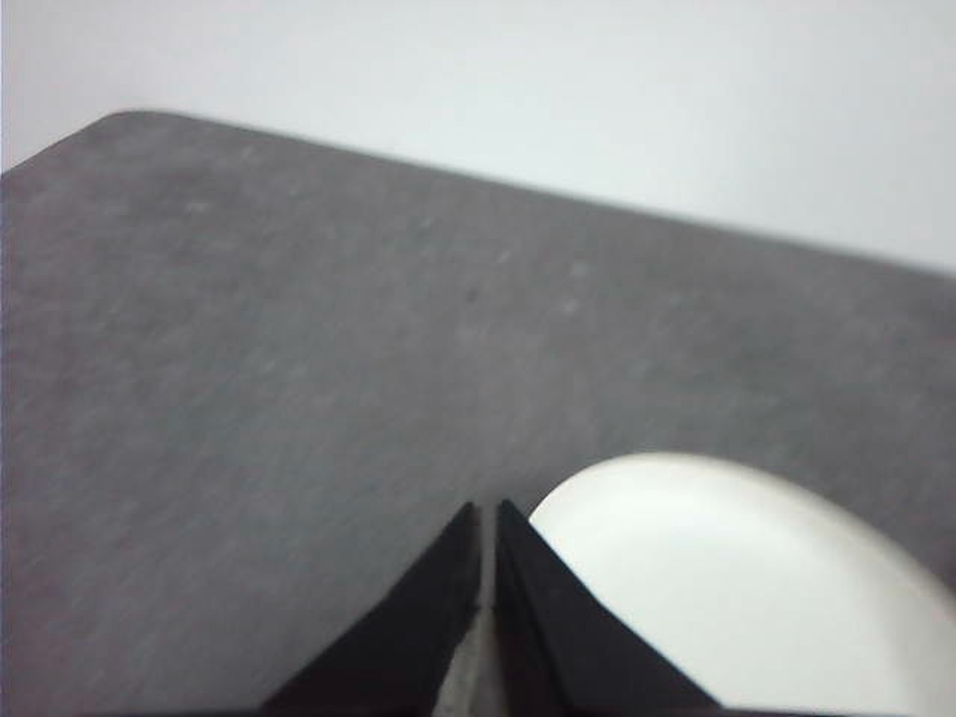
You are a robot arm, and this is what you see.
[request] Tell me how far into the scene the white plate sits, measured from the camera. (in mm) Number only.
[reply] 307
